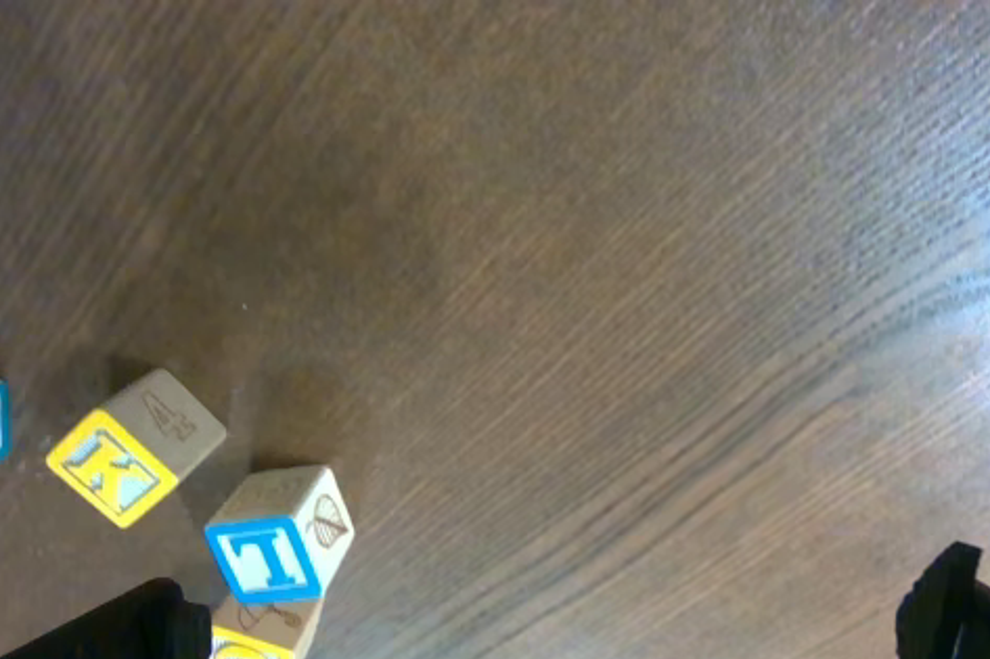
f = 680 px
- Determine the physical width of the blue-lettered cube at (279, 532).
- 4.4 centimeters
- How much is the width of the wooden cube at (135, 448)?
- 2.9 centimeters
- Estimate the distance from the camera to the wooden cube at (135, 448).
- 19.2 centimeters
